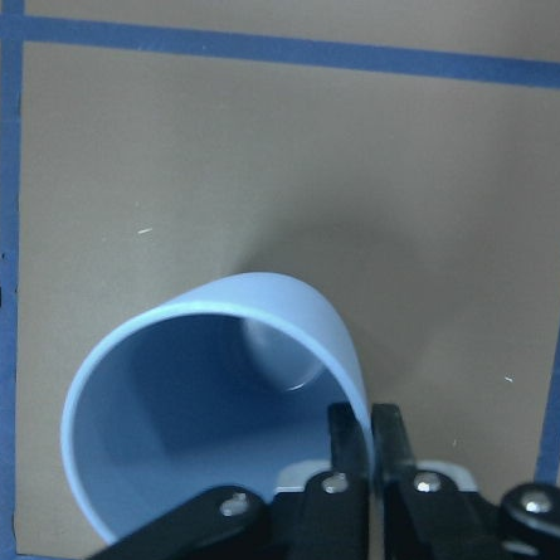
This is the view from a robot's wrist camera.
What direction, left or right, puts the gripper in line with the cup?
left
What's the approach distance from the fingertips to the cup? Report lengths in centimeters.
5.9
